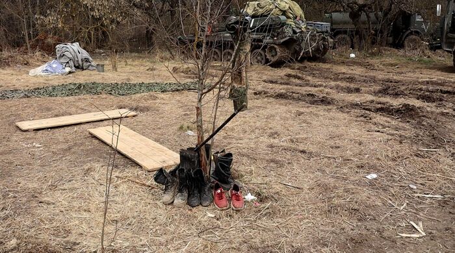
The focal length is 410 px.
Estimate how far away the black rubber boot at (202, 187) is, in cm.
323.6
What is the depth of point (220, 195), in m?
3.225
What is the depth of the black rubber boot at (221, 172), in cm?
343.8
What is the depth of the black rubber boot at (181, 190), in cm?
324.8
